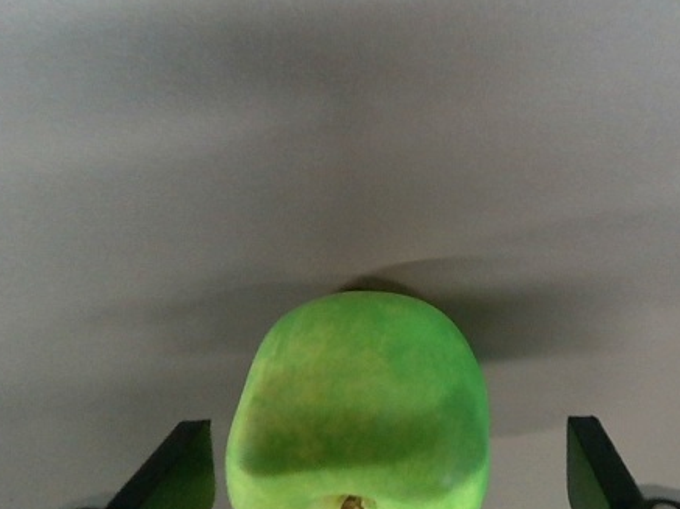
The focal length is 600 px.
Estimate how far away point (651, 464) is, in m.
0.241
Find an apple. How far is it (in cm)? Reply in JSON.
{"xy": [358, 449], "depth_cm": 15.4}
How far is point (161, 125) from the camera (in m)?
0.183
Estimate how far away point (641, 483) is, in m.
0.246
